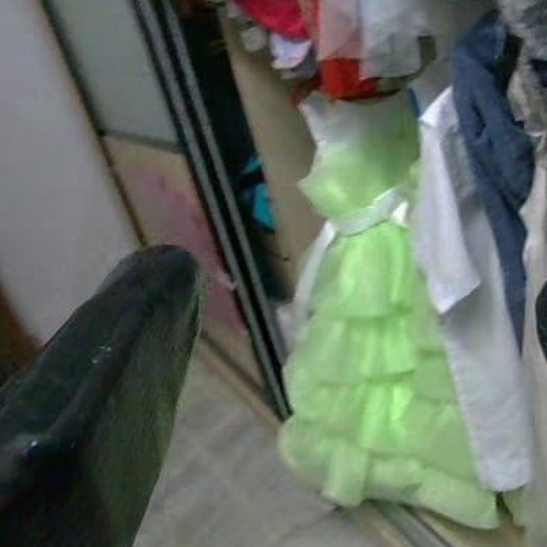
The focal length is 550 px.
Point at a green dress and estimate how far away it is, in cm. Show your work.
Position in the image: (373, 429)
Edge pixels: (308, 100), (393, 499)
Span in pixels = √((393 - 308)² + (499 - 100)²) = 408 px
Actual span ≈ 57.7 cm
Distance = focal length · actual span / span in pixels = 550 · 57.7 / 408 = 77.8 cm
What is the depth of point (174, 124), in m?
0.927
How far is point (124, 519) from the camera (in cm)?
7.1
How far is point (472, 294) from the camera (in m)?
0.556
